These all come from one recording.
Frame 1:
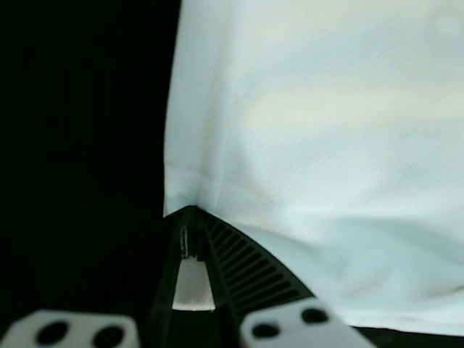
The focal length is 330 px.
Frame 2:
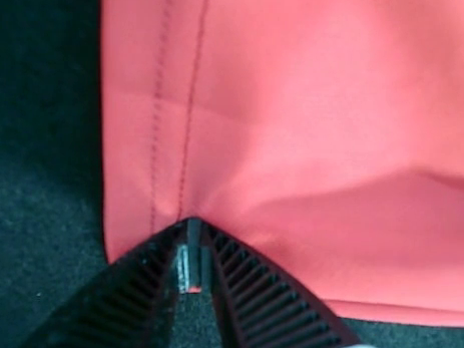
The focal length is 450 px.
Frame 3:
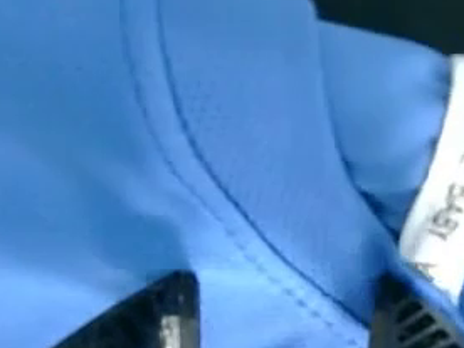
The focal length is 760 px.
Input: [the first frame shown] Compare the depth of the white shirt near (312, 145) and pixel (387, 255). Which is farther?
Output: pixel (387, 255)
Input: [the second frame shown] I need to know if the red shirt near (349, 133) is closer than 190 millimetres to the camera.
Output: yes
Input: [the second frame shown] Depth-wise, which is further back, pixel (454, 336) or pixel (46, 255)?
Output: pixel (454, 336)
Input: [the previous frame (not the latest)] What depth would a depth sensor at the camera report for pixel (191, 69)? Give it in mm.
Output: 119
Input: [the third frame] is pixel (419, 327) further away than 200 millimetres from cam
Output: no
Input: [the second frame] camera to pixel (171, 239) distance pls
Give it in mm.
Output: 119
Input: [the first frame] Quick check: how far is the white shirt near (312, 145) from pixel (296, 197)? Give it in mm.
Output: 26
